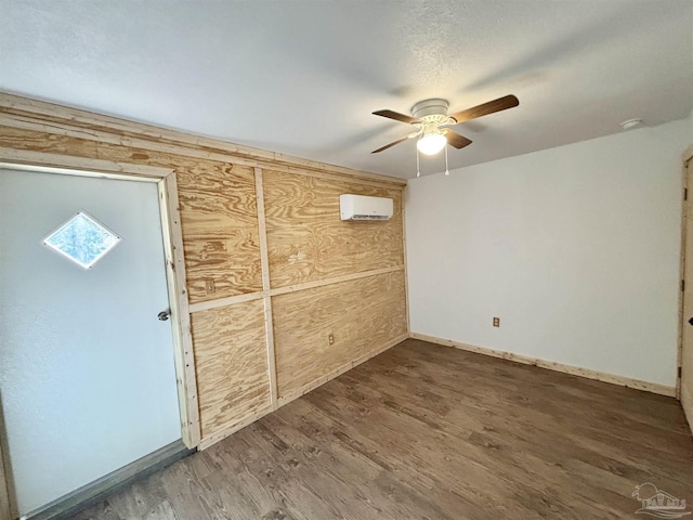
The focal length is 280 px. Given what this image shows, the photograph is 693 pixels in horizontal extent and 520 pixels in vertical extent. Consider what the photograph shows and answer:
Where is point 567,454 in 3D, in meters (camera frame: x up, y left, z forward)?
(-1.32, -1.51, 1.88)

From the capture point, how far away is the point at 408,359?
3506 millimetres

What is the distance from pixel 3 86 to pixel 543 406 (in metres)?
4.07

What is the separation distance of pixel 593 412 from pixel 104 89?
3.99 m

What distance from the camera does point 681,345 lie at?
238 cm

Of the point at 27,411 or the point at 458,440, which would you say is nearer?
the point at 27,411

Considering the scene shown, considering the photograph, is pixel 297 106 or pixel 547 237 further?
pixel 547 237

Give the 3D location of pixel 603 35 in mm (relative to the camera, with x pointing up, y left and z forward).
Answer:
(955, -1093, 1172)

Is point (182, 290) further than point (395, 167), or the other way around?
point (395, 167)

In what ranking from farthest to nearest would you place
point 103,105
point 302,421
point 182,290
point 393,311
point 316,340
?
point 393,311 > point 316,340 > point 302,421 > point 182,290 > point 103,105

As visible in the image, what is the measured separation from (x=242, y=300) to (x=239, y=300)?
20 millimetres

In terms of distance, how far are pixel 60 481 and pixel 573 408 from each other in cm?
374

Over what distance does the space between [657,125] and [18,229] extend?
4.66 m

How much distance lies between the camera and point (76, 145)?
162cm

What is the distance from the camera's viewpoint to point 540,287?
3084mm

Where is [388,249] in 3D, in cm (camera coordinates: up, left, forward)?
(15, -59, 393)

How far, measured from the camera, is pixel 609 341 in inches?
107

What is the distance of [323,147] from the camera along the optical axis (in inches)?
97.0

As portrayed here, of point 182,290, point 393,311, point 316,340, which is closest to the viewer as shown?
point 182,290

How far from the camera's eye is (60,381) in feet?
5.47

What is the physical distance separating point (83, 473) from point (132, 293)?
116 centimetres

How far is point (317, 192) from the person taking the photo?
9.80 ft

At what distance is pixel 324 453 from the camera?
2.02 metres
